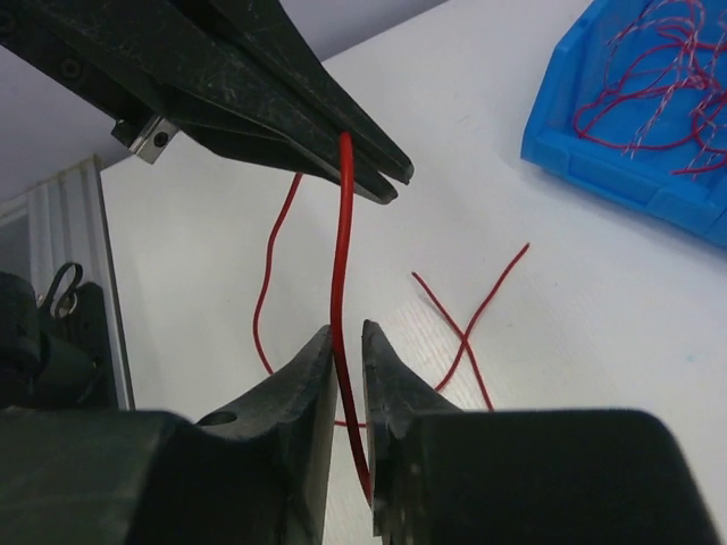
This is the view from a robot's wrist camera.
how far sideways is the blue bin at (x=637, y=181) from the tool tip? 20.9 cm right
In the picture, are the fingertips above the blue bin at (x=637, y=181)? no
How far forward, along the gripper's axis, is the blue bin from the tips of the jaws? 18.5 cm
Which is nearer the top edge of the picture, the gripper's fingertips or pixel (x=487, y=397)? the gripper's fingertips
